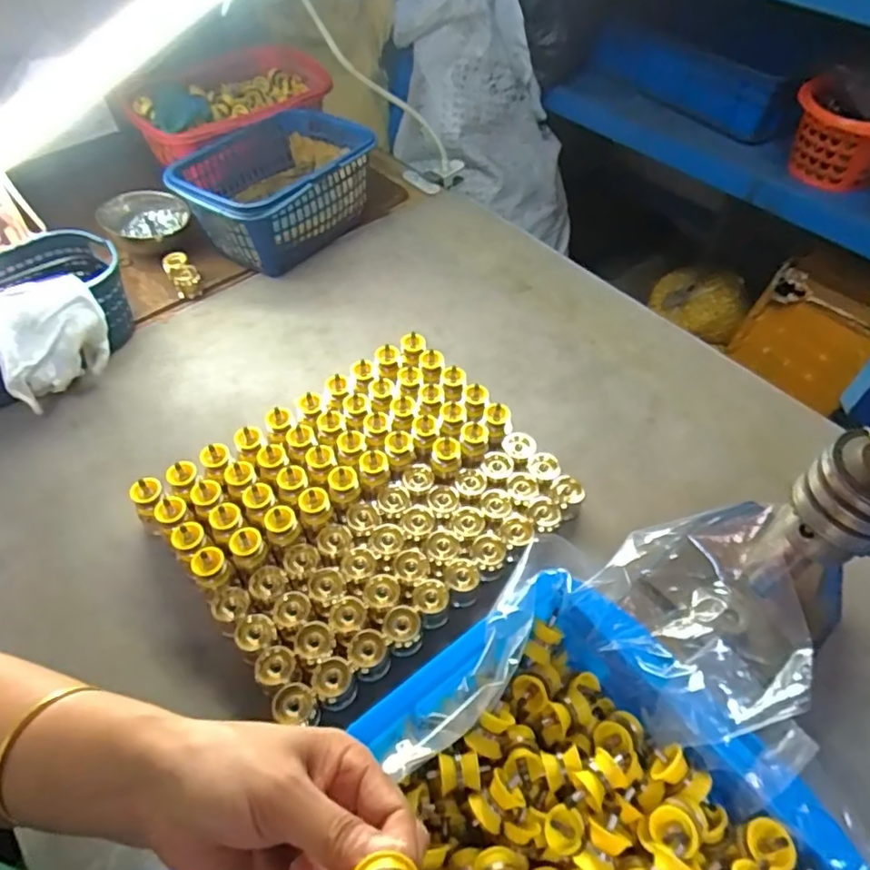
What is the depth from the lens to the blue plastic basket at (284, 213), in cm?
80.8
